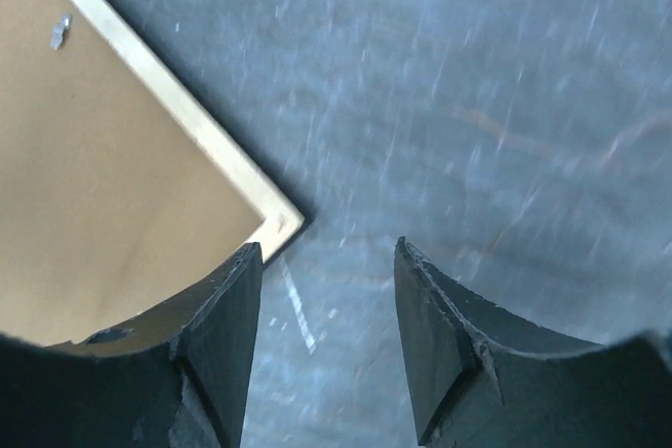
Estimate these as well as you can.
What is the projected distance from the fingertips to the small metal clip along the approach direction? 17.2 centimeters
How far do the fingertips need to slide left or right to match up with the small metal clip? 16.8 centimeters left
